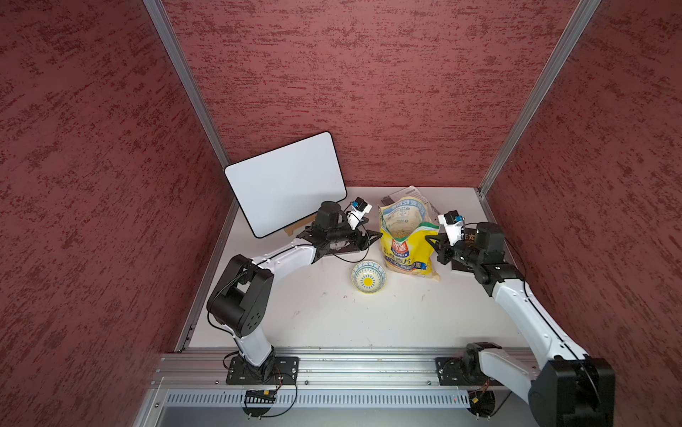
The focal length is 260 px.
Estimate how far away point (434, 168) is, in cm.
118.0
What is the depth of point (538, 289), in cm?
91.9
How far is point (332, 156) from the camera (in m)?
1.04
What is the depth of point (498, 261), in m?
0.62
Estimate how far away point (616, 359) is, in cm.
64.7
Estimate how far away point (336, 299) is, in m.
0.89
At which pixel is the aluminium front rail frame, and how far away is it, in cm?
(449, 379), 73.5 cm
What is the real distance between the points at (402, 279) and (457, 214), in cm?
34.7
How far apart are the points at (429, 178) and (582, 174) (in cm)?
56.7
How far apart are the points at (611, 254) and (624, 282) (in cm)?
7.0
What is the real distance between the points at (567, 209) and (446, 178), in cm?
50.2
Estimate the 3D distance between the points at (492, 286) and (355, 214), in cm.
38.6
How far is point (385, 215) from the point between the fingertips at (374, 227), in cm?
5.5
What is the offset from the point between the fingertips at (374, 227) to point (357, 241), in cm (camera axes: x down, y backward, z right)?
3.5, 8.1, -5.9
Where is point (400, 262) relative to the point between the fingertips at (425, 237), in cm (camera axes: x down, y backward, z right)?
8.5, -3.2, -7.2
